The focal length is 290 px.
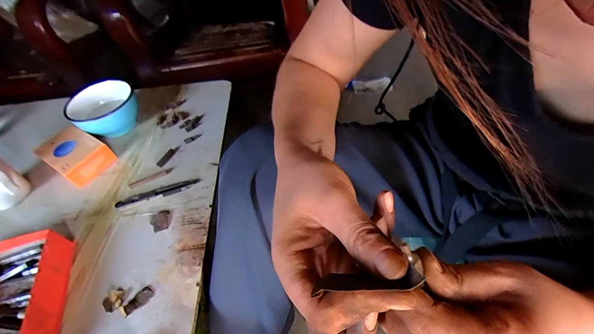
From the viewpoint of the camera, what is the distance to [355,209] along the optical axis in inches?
6.43

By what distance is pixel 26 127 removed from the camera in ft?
2.35

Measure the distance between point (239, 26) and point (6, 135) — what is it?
3.013ft

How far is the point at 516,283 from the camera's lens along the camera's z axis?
15.9 cm

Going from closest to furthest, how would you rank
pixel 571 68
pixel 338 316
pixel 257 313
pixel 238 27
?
pixel 338 316 → pixel 571 68 → pixel 257 313 → pixel 238 27

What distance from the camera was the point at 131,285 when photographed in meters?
0.43

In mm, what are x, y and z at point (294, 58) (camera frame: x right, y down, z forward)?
(-3, -136, 361)

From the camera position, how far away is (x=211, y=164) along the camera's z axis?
56.8 cm

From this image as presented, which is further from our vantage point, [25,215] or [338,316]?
[25,215]

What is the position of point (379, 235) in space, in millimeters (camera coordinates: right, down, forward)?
(44, 36, 152)

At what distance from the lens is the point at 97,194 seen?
21.77 inches

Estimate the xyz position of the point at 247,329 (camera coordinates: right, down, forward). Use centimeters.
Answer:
(-7.5, 24.4, 43.1)

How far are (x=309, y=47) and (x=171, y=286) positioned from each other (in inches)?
15.22

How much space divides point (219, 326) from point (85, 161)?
1.314 feet

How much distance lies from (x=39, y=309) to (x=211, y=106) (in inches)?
19.00

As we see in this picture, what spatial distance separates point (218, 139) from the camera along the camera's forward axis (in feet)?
2.03

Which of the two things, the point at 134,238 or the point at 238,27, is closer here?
the point at 134,238

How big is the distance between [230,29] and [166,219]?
106.4 centimetres

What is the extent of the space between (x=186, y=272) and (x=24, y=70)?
56.43 inches

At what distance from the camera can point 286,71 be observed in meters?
0.35

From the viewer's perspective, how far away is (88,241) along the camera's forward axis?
0.48m

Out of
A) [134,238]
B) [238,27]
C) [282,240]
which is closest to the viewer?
[282,240]
